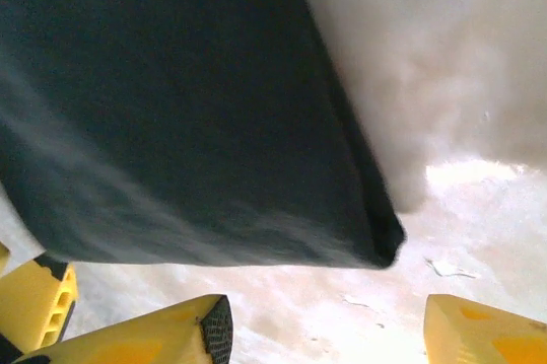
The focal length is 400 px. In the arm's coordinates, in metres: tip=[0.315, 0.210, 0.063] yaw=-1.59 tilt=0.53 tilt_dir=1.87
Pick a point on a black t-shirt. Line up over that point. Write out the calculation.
Black t-shirt: at (183, 88)
Going straight down, the gripper lands at: (401, 196)
Offset right in the image ≈ -0.057 m
Offset up in the image ≈ 0.036 m
Image right, in the arm's axes = (cos(yaw), sin(yaw)) = (cos(-1.59), sin(-1.59)) = (-0.019, -1.000)
Image up, in the arm's axes = (-sin(yaw), cos(yaw)) = (1.000, -0.019)
Move = offset right × image right + offset up × image up = -0.057 × (-0.019, -1.000) + 0.036 × (1.000, -0.019) = (0.037, 0.056) m
New position = tip + move = (0.315, 0.210) + (0.037, 0.056) = (0.352, 0.266) m
Length of the move = √(0.037² + 0.056²) = 0.067 m
Already lined up (within 0.02 m)? 0.067 ≥ 0.02, so no
